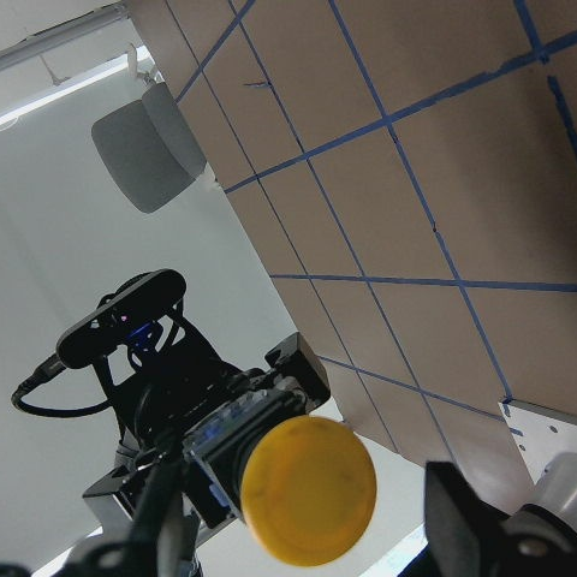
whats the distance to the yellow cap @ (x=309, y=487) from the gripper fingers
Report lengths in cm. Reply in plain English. The gap between the jaw tips and the yellow cap @ (x=309, y=487) is about 0.4 cm.
